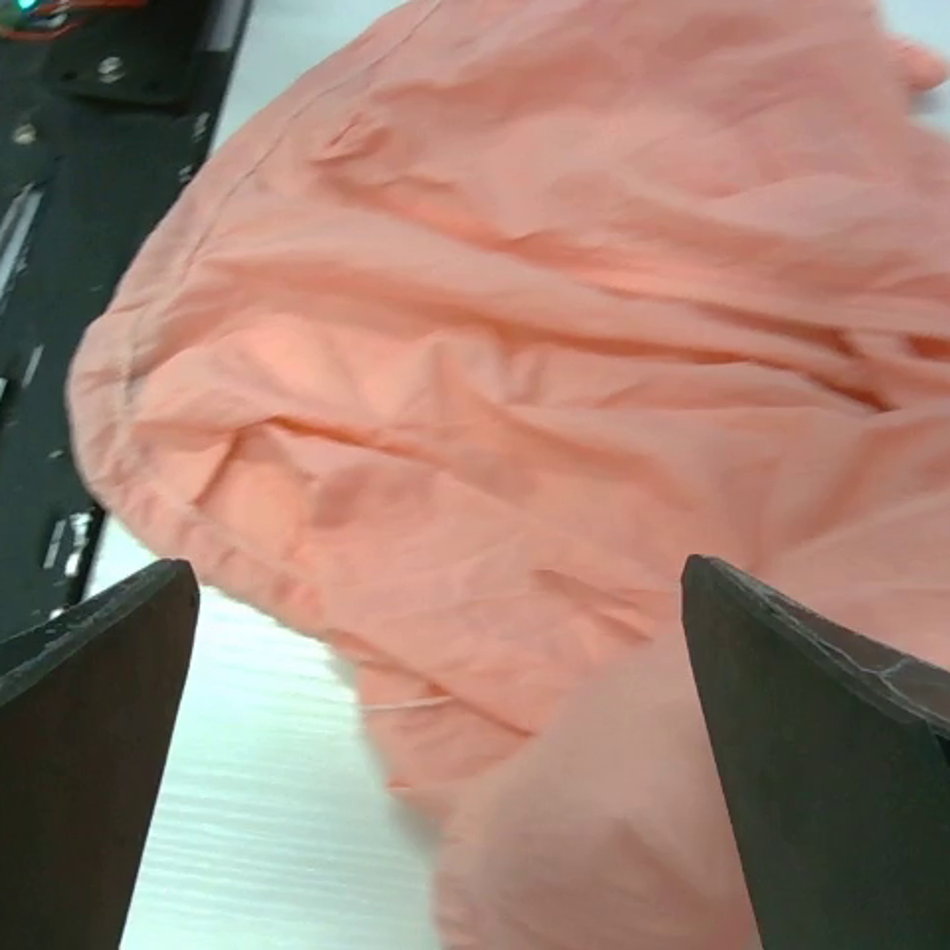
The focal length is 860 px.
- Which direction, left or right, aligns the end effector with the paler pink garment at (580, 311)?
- right
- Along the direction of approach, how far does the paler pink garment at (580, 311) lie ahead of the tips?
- 18.3 cm
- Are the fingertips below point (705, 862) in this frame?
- no
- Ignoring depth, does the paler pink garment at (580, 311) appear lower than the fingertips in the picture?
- no
